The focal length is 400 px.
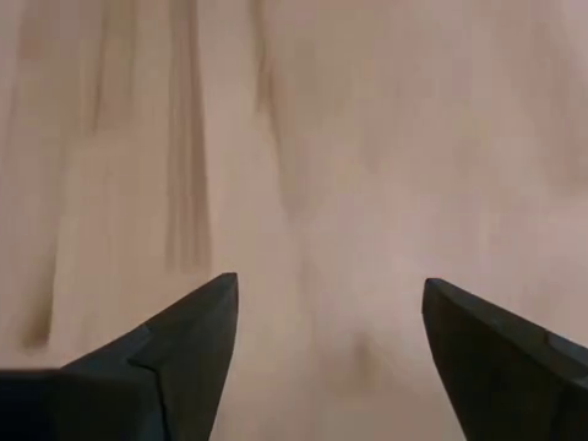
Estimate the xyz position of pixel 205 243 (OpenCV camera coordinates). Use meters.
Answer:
(-0.051, 0.013, 0.227)

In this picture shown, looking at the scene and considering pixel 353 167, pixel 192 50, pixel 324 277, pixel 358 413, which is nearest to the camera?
pixel 358 413

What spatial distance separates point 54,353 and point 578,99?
0.33 metres

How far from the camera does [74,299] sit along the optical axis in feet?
0.73

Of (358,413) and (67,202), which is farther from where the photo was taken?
(67,202)

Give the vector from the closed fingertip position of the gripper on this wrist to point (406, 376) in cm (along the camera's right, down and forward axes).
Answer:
(4.3, 5.6, 8.0)

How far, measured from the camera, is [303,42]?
0.893 ft

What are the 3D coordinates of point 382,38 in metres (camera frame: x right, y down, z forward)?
(0.060, -0.122, 0.266)

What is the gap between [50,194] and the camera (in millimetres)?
251

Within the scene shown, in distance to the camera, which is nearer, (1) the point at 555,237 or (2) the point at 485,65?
(1) the point at 555,237

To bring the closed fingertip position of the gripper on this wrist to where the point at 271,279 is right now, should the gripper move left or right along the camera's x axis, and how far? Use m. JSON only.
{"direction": "left", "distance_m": 0.024}

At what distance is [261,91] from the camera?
10.28 inches

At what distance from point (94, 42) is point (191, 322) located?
0.984 feet

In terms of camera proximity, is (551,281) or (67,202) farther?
(67,202)

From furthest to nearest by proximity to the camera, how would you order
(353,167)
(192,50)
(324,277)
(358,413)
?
1. (192,50)
2. (353,167)
3. (324,277)
4. (358,413)

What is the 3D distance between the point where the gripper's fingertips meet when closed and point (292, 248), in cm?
11.1

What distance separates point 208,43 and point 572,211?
0.25 meters

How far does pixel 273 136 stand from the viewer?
0.812ft

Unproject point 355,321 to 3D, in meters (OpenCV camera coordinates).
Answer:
(0.031, 0.051, 0.201)

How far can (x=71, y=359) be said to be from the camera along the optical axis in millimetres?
212

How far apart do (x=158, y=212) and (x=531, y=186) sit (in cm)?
21.3

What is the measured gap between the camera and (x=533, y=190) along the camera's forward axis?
0.21 m

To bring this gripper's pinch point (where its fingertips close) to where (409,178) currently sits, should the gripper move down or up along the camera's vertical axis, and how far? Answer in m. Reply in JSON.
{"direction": "up", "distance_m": 0.043}

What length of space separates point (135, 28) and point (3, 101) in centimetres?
10.8

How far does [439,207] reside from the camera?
218 mm

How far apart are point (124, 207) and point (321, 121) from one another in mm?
132

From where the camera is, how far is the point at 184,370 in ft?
0.22
